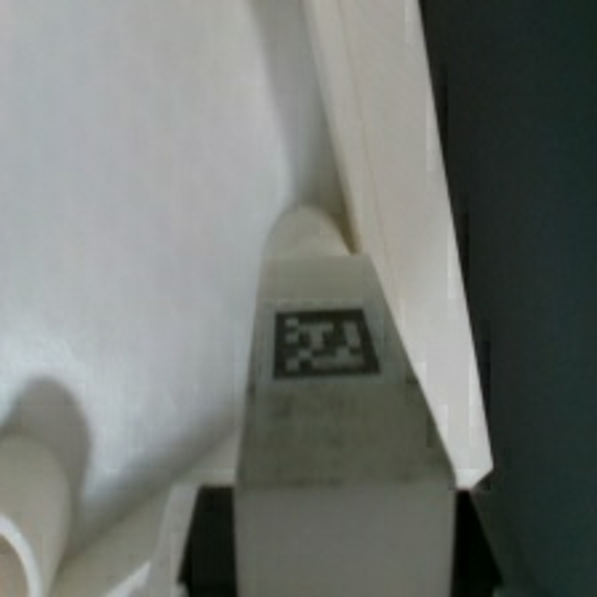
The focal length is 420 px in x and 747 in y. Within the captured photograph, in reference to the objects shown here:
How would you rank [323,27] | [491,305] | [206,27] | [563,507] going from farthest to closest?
[563,507], [491,305], [206,27], [323,27]

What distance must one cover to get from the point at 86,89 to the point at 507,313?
15.8 centimetres

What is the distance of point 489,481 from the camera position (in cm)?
17.9

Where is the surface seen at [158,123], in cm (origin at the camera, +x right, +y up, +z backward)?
(-4.7, 3.1, -13.8)

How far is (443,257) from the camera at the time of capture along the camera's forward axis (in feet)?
0.424

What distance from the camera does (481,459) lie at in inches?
5.68

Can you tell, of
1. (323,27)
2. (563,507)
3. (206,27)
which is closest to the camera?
(323,27)

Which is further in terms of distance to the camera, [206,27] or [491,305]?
[491,305]

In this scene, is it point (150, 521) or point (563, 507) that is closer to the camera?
point (150, 521)

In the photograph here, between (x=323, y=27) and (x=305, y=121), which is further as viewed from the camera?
(x=305, y=121)

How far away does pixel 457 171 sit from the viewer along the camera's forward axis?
0.153 m

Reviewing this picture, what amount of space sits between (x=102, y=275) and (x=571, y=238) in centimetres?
17.4

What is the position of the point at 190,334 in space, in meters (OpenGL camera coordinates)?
(-0.041, -0.008, -0.152)

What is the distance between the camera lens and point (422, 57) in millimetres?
118

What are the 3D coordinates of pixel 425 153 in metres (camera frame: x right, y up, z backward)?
(0.036, 0.023, -0.123)

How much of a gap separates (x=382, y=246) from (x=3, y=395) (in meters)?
0.134

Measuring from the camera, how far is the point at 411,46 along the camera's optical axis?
0.383ft

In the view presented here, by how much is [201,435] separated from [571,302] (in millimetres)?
149

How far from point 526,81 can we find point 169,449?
15.1 centimetres

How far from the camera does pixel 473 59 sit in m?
0.147

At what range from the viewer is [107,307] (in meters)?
0.147

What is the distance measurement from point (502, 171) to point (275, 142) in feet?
0.274

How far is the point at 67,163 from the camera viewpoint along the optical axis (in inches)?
5.41
